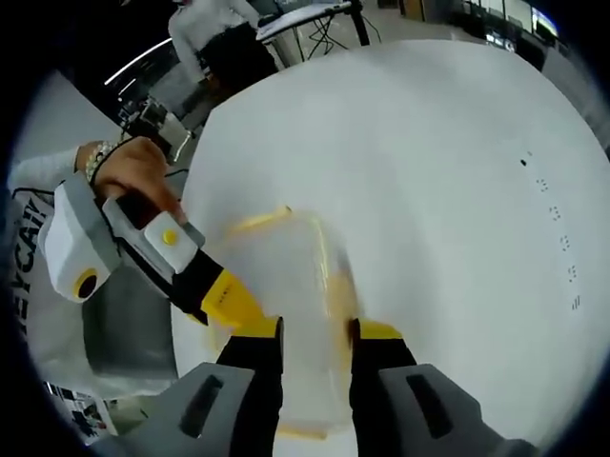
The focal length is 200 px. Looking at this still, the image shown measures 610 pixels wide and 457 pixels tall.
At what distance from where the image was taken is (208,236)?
290 millimetres

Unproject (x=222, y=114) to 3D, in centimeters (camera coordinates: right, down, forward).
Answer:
(-25.1, -32.4, 45.2)

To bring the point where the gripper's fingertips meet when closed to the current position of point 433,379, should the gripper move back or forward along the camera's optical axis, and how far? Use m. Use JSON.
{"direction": "back", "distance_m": 0.084}

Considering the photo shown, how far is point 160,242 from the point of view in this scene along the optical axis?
0.08 m

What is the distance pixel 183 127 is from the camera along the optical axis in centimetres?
126.1

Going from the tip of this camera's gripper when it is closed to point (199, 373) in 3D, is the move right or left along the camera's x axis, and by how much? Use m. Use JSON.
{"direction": "left", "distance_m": 0.049}

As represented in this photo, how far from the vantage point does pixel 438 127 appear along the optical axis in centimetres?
21.6

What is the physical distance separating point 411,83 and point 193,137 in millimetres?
1834

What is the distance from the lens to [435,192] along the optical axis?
192mm

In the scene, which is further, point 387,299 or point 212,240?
point 212,240

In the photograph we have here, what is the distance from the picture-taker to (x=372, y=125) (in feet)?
0.84

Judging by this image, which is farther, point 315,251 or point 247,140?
point 247,140

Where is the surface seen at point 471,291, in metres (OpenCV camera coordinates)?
(0.154, 0.059, 0.146)

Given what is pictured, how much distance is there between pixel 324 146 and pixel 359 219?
126mm

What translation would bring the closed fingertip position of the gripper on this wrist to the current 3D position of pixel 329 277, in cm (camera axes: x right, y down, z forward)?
(0.5, -0.8, 7.6)

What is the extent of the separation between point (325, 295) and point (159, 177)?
18.1 centimetres

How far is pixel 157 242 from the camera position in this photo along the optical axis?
0.08 metres

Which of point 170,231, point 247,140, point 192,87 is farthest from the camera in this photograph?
point 192,87

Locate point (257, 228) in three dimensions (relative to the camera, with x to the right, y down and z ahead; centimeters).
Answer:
(-7.2, -0.4, 25.8)

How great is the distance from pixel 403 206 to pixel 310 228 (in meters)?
0.11

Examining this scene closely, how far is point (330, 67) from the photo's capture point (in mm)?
366

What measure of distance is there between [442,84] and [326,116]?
0.794 ft

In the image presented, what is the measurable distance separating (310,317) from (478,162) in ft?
0.91

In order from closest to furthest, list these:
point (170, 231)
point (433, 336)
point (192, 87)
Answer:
point (170, 231) → point (433, 336) → point (192, 87)

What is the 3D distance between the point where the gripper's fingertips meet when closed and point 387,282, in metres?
0.08

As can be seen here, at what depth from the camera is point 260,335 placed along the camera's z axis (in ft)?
0.27

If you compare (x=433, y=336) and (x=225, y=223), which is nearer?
(x=433, y=336)
